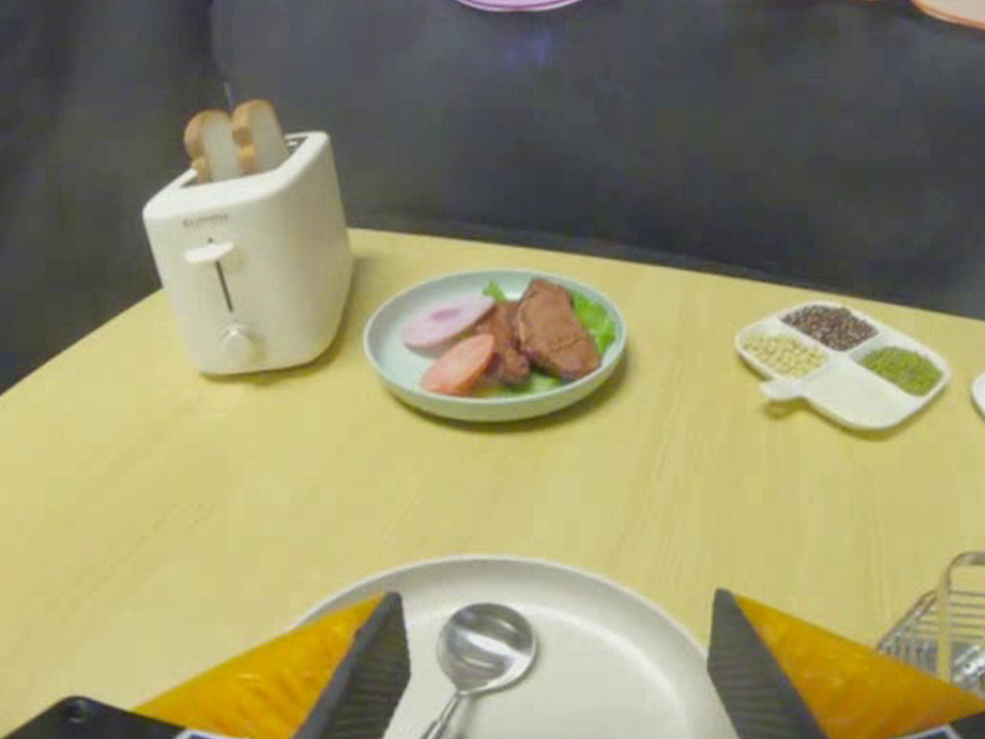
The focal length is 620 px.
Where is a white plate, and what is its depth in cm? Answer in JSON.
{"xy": [475, 406], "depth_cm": 41.8}
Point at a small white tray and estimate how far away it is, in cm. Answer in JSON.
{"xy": [846, 391], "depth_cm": 45.5}
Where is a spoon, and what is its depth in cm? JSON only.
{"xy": [482, 639], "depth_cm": 26.3}
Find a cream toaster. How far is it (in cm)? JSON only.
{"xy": [246, 235], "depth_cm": 40.9}
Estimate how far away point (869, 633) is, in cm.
27.6
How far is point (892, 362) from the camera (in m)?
0.490
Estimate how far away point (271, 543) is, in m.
0.328
